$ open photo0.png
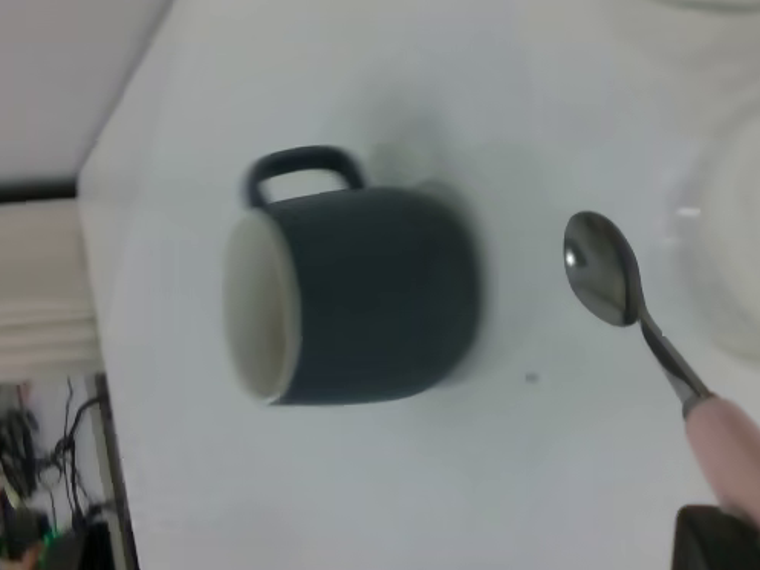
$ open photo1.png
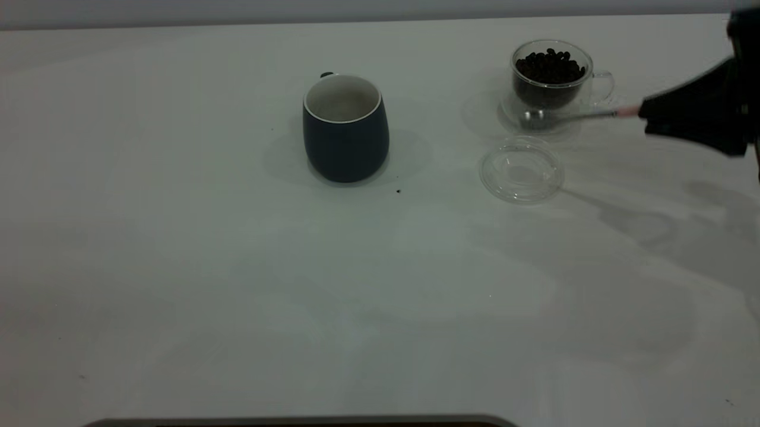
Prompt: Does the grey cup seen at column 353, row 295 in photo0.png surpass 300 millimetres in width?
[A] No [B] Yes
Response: A

